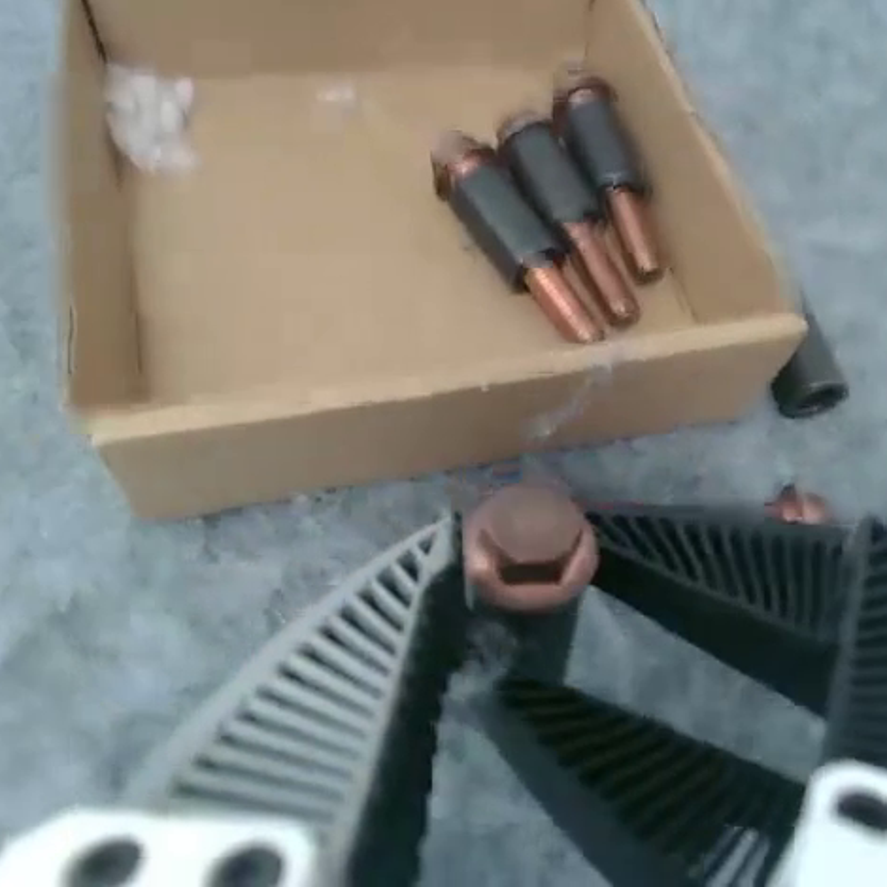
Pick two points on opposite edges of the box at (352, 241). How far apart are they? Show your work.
True span ≈ 15.1 cm
Edges: (60, 252), (761, 228)
Apparent span = √((761 - 60)² + (252 - 228)²) = 701 px
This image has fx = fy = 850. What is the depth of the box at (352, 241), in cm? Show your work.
Distance = focal length × true span / apparent span = 850 × 15.1 / 701 = 18.3 cm
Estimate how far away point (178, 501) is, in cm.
17.7
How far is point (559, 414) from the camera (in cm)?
19.0
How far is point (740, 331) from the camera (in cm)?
18.5
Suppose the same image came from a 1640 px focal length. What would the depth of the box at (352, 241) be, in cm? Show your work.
Distance = focal length × true span / apparent span = 1640 × 15.1 / 701 = 35.3 cm
